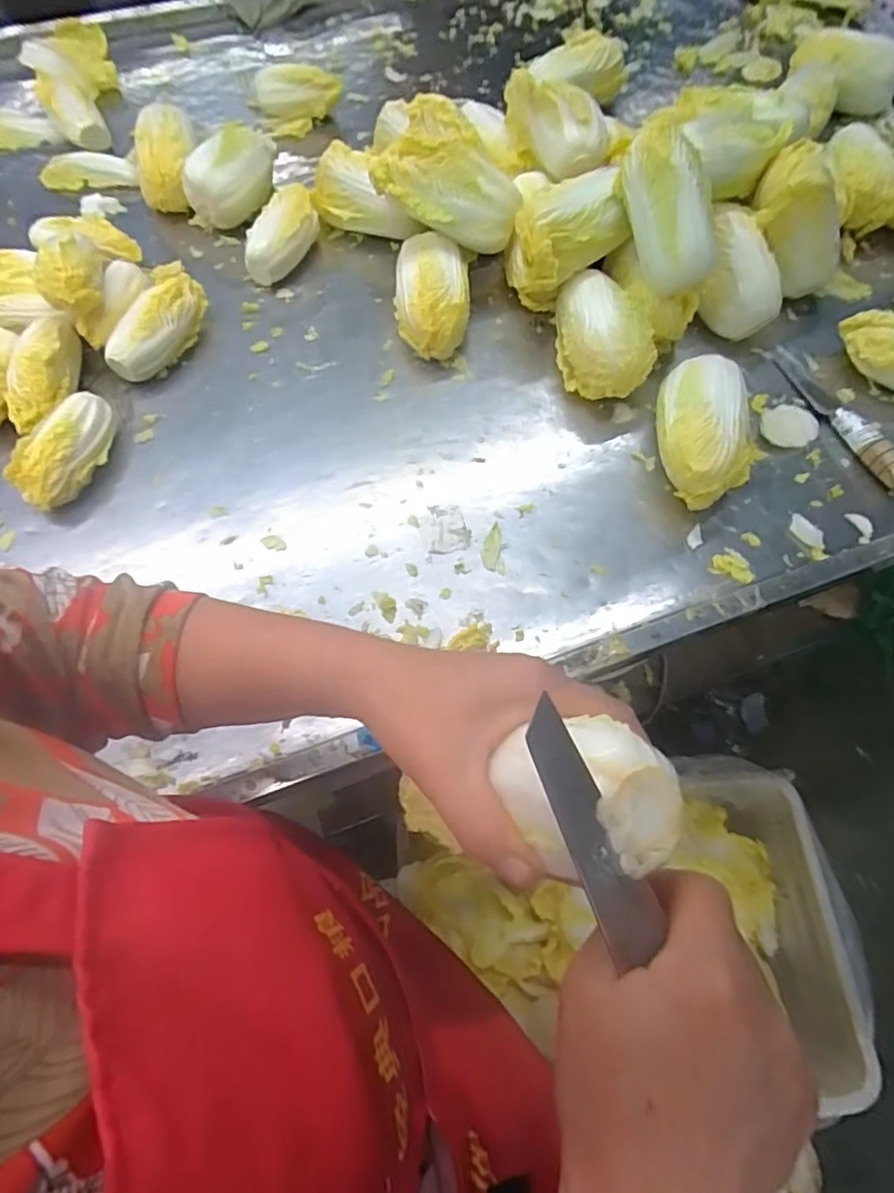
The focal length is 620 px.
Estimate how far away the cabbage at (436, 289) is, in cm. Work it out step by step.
Endpoints: (436, 234), (426, 360)
Real span ≈ 13.2 cm
Apparent span = √((436 - 426)² + (360 - 234)²) = 126 px
Distance from the camera = focal length · real span / apparent span = 620 · 13.2 / 126 = 65.0 cm
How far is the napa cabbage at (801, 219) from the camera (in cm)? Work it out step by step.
Endpoints: (780, 153), (825, 286)
Real span ≈ 14.3 cm
Apparent span = √((825 - 780)² + (286 - 153)²) = 140 px
Distance from the camera = focal length · real span / apparent span = 620 · 14.3 / 140 = 63.3 cm
